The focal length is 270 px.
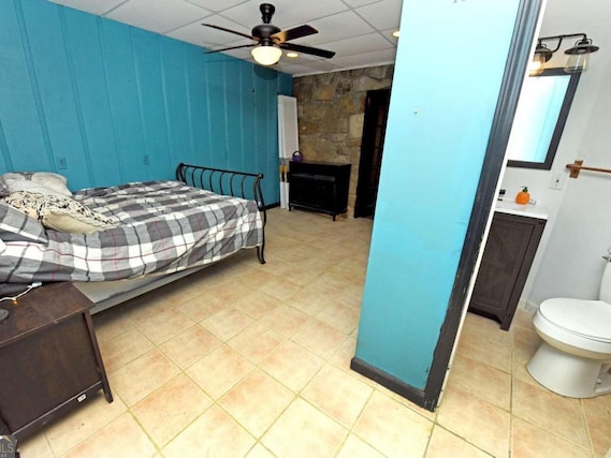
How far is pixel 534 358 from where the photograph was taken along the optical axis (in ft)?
5.59

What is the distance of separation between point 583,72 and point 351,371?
2.46m

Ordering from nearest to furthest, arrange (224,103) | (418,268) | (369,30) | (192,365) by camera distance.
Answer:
(418,268) < (192,365) < (369,30) < (224,103)

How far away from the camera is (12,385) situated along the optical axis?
997 millimetres

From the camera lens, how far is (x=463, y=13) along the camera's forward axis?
3.27ft

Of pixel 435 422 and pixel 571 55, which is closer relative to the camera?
pixel 435 422

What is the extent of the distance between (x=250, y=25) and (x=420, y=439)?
3.53m

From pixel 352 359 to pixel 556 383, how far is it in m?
1.10

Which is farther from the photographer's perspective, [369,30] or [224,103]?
[224,103]

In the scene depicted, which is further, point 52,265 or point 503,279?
point 503,279

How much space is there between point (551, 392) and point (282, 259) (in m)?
2.24

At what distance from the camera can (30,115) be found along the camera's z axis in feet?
7.49

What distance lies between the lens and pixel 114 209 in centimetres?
217

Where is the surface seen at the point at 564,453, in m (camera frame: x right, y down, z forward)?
(1.12, 0.98, 1.26)

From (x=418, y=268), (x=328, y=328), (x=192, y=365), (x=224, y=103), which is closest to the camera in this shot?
(x=418, y=268)

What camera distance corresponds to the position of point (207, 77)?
11.8ft

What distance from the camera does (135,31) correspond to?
2815mm

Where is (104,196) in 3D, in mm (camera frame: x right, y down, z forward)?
(-1962, -312, 2539)

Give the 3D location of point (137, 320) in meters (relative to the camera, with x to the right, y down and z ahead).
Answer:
(-1.24, 0.67, 1.94)

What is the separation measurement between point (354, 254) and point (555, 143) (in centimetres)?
193

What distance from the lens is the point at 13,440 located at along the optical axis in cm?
98

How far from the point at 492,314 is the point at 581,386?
0.64 meters

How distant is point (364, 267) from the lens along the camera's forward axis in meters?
2.93
